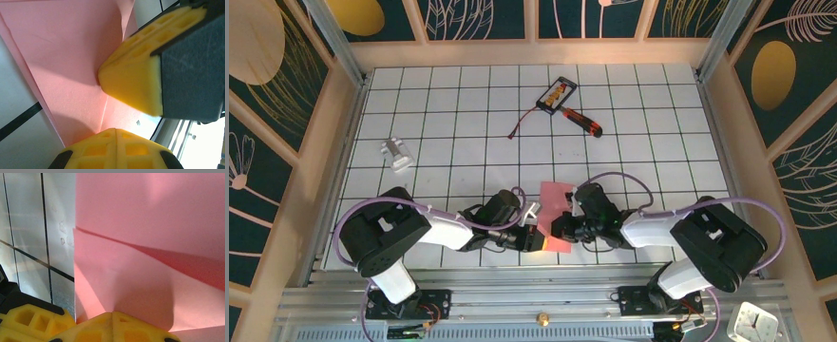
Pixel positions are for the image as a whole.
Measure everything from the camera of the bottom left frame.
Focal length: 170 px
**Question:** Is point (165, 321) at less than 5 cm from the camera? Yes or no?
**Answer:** No

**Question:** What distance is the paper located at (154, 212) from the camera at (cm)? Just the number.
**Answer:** 6.7

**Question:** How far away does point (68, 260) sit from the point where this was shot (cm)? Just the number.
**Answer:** 12.0

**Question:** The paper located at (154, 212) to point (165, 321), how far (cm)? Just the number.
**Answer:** 4.7

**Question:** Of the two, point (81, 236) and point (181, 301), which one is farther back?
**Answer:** point (81, 236)

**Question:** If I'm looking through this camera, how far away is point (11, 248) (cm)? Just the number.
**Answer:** 22.1

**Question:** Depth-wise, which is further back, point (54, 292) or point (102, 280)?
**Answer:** point (54, 292)

